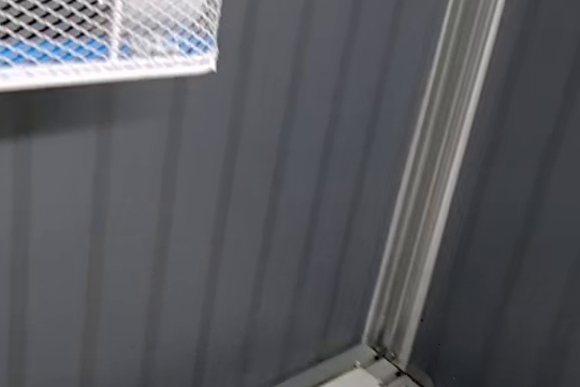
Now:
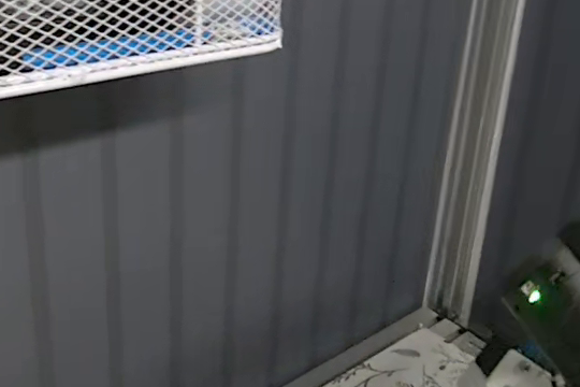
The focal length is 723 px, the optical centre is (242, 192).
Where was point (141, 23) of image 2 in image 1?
[42, 28]
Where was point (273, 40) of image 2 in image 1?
[206, 60]
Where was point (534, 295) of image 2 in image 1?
moved
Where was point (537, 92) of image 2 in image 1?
[498, 135]
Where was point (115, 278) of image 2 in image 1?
[21, 297]
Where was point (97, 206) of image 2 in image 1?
[4, 217]
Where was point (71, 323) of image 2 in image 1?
out of view
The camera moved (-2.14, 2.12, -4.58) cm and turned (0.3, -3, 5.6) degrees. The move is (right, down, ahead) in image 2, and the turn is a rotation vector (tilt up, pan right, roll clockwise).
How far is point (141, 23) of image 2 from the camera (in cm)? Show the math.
In image 1: (42, 28)
Lens distortion: small, but non-square pixels can throw off triangulation
Depth by eye: about 32.8 cm
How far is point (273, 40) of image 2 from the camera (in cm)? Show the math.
In image 1: (206, 60)
Lens distortion: small, but non-square pixels can throw off triangulation
Depth by eye: about 38.3 cm
